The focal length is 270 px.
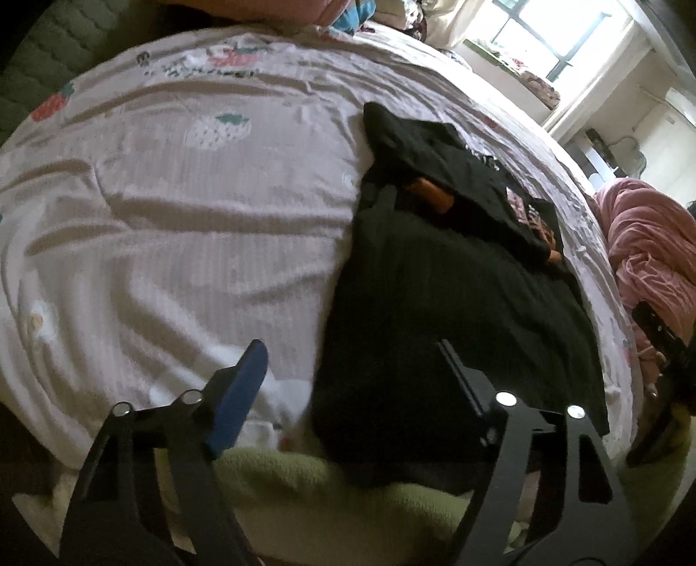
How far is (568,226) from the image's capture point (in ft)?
1.497

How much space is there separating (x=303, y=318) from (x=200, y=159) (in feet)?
0.521

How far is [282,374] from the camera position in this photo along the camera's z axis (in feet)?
0.432

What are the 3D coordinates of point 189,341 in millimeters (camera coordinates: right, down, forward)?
(-80, 33, 116)

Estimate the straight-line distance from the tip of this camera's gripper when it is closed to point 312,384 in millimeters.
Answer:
30

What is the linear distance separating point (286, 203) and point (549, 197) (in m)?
0.595

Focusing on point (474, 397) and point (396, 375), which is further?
point (396, 375)

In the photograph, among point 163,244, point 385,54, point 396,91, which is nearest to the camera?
point 163,244

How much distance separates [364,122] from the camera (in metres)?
0.304

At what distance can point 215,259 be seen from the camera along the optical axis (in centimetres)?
14.6

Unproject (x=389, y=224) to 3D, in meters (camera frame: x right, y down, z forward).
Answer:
(0.032, -0.041, 0.202)

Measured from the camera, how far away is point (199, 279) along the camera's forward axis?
13.6cm

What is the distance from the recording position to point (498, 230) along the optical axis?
10.59 inches

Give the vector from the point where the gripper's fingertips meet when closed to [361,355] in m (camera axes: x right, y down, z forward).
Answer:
(0.008, 0.009, 0.016)

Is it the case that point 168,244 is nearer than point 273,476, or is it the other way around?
point 273,476

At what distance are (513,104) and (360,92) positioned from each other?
1507mm

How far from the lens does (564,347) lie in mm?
230

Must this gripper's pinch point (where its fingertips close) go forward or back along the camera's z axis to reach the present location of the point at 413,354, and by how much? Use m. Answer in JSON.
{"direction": "forward", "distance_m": 0.026}

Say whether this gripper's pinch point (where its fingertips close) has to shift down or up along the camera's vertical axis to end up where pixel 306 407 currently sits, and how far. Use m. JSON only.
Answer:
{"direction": "down", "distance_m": 0.033}

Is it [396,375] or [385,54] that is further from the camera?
[385,54]

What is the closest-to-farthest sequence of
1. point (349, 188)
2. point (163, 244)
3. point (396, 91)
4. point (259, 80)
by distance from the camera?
point (163, 244) → point (349, 188) → point (259, 80) → point (396, 91)

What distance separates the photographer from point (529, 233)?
11.86 inches

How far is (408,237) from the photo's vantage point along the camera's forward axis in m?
0.202

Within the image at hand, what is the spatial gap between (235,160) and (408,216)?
0.512 feet

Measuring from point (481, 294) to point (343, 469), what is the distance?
174mm

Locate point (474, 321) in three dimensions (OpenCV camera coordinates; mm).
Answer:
(99, 34, 190)

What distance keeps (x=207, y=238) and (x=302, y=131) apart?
6.64 inches
